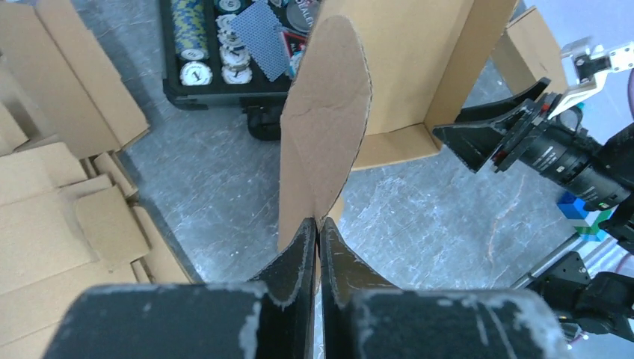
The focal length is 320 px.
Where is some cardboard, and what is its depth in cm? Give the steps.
Position in the image: (64, 74)
Edge pixels: (28, 95), (101, 51)
Size in the image = √((101 - 28)² + (95 - 51)²) = 85 px
Real size ≈ 8.6 cm
Depth = focal length · real size / size in the image = 320 · 8.6 / 85 = 32.4 cm
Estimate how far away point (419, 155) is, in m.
0.497
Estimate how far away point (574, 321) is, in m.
0.510
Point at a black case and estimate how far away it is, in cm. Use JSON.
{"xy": [260, 95], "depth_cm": 41.2}
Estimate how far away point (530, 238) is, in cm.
58.9
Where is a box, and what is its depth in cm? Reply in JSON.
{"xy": [525, 55], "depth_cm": 55.6}
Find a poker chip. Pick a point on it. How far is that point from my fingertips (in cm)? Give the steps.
Where the fingertips would meet: at (317, 221), depth ≈ 14.9 cm
Poker chip: at (197, 75), depth ≈ 40.9 cm
Ahead = object depth - fingertip depth = 40.9 - 14.9 = 26.0 cm
Right of the fingertips ≈ -15.7 cm
Down from the fingertips ≈ -15.3 cm
Total distance = √(ahead² + right² + down²) = √(26.0² + (-15.7)² + (-15.3)²) = 34.0 cm
